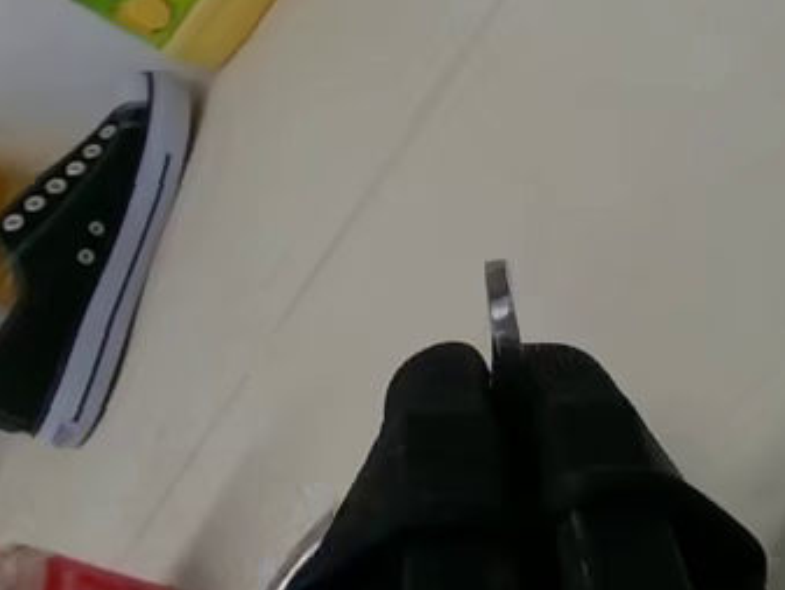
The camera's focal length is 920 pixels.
Q: Say the depth of the shoe near x=78, y=236. In centimeters, please.
A: 55.9
Q: Teleop here, how wide is the shoe near x=78, y=236 so I can set the jaws, in centimeters?
A: 9.2
